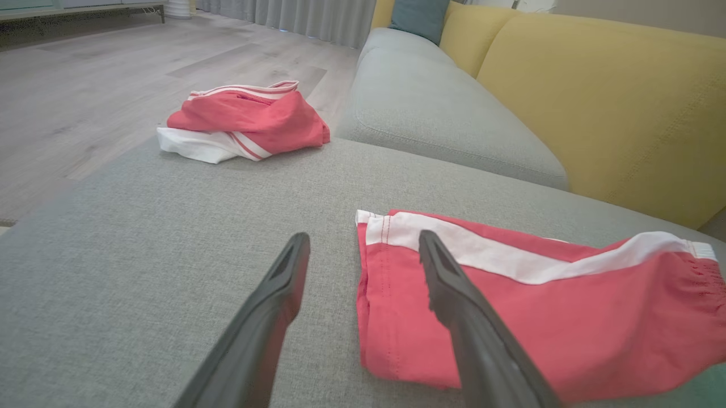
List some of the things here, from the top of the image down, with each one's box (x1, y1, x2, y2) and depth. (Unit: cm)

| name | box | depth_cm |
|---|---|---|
| red and white jacket | [157, 81, 330, 164] | 28.9 |
| red and white jacket | [356, 210, 726, 402] | 18.3 |

